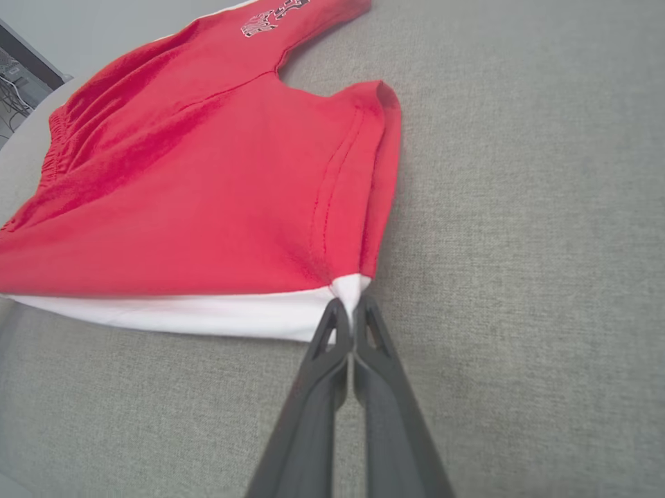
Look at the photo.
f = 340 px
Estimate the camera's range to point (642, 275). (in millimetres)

In camera coordinates, point (642, 275) has a depth of 117 millimetres.

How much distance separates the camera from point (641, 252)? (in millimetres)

The depth of point (641, 252) is 120 millimetres.

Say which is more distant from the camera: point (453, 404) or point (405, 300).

Between point (453, 404) and point (405, 300), the more distant from the lens is point (405, 300).

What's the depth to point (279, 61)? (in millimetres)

The camera depth at point (279, 61) is 241 millimetres.

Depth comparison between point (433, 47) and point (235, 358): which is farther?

Of the two, point (433, 47) and point (235, 358), the farther is point (433, 47).

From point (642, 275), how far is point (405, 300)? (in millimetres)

The real-world distance between point (642, 275) and point (405, 300) is approximately 87 millimetres.

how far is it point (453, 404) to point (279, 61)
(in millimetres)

Point (279, 61) lies at a distance from point (453, 404) of about 238 millimetres.

